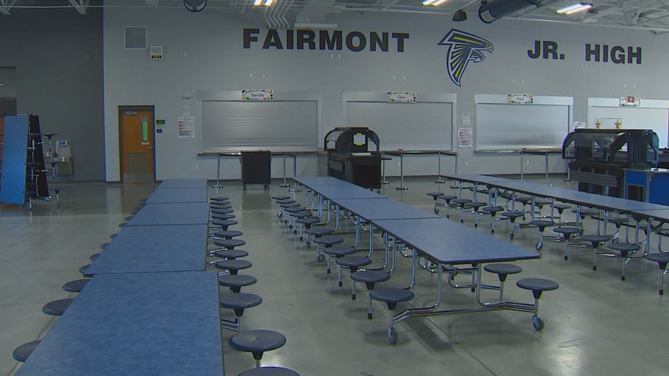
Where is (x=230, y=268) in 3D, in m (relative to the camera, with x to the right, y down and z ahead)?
(-0.74, 0.57, 4.15)

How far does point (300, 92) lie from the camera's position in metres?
14.0

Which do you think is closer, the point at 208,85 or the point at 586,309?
the point at 586,309

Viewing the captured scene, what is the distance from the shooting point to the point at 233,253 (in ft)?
15.3

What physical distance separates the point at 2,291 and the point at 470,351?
12.4 ft

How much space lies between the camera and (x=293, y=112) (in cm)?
1407

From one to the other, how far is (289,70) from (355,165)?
4319 mm

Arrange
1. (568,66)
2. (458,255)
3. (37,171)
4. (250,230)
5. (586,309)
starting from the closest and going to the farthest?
(458,255), (586,309), (250,230), (37,171), (568,66)

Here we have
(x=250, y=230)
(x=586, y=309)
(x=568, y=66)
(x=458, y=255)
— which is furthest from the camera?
(x=568, y=66)

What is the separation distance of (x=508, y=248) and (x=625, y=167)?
18.9 ft

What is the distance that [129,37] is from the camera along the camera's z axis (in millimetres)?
13238

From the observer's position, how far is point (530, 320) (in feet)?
13.1

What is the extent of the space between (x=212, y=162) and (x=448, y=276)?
32.4 ft

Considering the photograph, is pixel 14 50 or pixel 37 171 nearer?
pixel 37 171

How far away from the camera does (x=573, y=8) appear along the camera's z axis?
12.2m

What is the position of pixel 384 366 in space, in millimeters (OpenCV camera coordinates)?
(274, 982, 3195)

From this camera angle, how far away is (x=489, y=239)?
3977 millimetres

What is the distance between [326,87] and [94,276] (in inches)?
460

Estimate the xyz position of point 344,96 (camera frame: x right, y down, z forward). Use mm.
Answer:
(238, -2263, 14277)

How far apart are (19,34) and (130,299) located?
13.2 m

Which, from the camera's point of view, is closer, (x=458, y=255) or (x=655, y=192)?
(x=458, y=255)

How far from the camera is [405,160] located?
14.8m

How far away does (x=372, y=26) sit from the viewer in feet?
47.0
